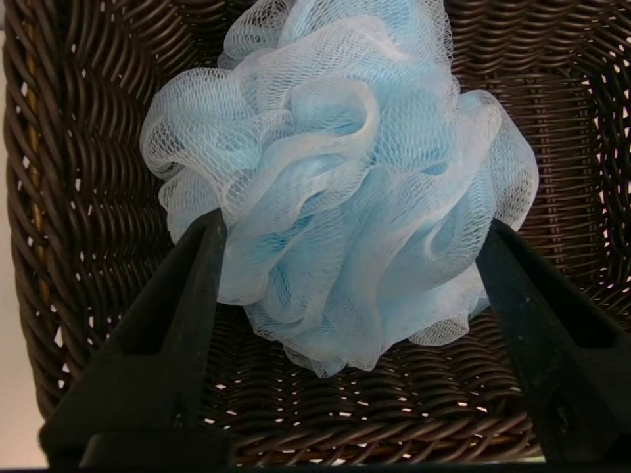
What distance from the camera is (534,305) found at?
0.280ft

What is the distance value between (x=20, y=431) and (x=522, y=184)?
26.6 cm

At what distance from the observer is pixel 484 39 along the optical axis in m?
0.22

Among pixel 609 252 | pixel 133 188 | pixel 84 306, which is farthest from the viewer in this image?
pixel 609 252

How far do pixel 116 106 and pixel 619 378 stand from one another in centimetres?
17.9

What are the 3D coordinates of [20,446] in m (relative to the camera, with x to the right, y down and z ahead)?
(-0.156, 0.111, 0.221)

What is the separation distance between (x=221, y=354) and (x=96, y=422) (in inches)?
5.12

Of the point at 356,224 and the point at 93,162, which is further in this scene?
the point at 93,162

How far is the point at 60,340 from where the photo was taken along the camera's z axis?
0.13m

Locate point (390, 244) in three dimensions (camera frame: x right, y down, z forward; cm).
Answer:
(2.1, 0.2, 11.6)

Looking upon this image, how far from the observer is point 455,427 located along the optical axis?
0.463 ft

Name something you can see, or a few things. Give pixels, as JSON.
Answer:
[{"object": "fluffy light-blue mesh bath pouf", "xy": [343, 198]}]

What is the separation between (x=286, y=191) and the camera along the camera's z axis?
114mm

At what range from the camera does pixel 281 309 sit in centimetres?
13.7

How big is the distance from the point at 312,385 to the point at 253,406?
24 mm

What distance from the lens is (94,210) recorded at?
0.487 ft

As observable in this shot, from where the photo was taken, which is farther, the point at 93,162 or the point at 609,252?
the point at 609,252

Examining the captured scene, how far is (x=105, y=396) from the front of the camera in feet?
0.21
